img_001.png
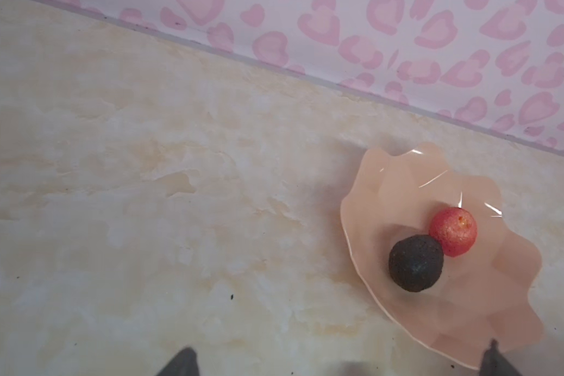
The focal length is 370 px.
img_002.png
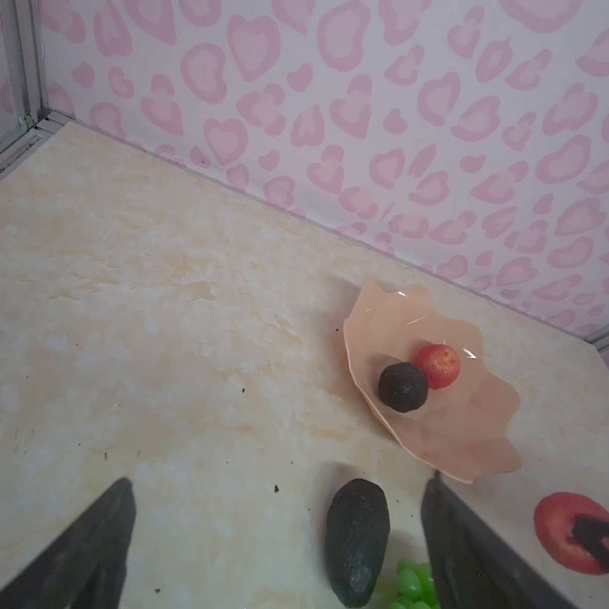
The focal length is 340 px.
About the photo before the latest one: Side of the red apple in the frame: right.
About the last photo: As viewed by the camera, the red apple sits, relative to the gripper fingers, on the right.
